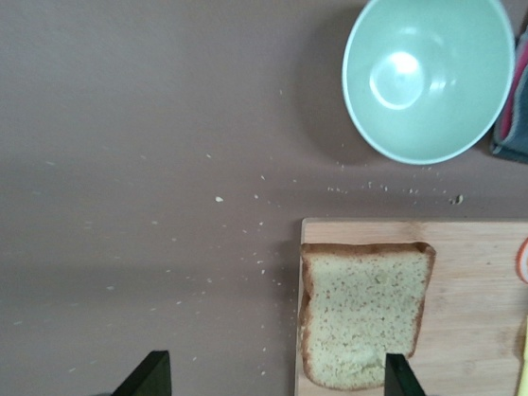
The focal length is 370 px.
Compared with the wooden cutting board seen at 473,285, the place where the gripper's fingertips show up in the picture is lower.
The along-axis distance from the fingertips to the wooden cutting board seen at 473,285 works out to 0.180 metres.
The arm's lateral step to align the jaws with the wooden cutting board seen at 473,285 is 0.172 metres to the right.
